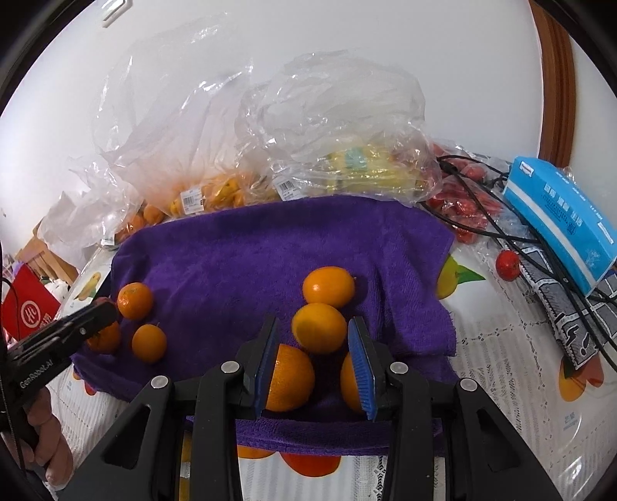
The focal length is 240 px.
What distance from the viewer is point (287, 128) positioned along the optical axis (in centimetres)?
20.4

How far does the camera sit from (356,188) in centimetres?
21.8

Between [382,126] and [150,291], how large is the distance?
267 millimetres

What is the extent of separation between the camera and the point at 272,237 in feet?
0.808

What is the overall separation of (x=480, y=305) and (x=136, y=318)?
1.008 feet

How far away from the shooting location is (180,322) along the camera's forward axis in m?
0.187

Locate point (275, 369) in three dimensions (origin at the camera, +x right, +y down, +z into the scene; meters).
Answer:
(-0.020, 0.057, 0.117)

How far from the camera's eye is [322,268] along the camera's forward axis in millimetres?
169

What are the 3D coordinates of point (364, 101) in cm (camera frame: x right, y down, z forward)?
(4.1, -12.7, 15.3)

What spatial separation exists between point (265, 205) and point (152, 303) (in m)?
0.157

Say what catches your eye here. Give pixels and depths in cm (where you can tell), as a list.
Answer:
- towel (270,247): 24.1 cm
- blue box (559,216)
- loose red fruit (508,264): 15.5 cm
- orange (319,328): 13.5 cm

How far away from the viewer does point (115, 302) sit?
20.8 cm

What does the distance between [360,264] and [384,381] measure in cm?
13.4

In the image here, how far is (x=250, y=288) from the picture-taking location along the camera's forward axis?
205mm

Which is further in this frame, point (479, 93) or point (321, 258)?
point (479, 93)

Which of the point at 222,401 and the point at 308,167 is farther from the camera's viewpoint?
the point at 308,167

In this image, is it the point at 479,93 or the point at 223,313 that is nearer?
the point at 223,313

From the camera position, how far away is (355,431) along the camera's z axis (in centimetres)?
8.4
